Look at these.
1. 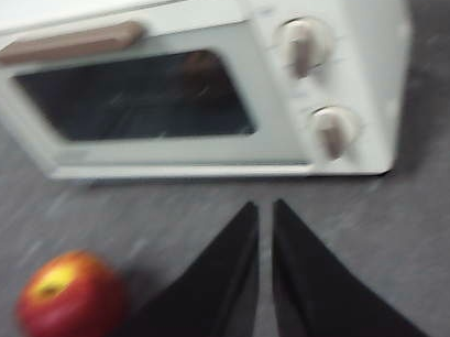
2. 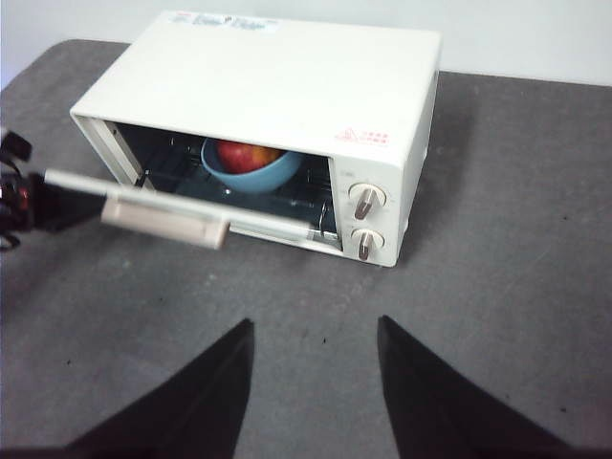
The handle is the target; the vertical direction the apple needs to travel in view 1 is up.
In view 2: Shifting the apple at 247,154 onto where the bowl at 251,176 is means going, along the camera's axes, 0.00 metres right, 0.02 metres down and 0.00 metres forward.
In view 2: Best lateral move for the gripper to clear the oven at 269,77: right.
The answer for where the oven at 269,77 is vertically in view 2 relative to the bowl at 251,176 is up.
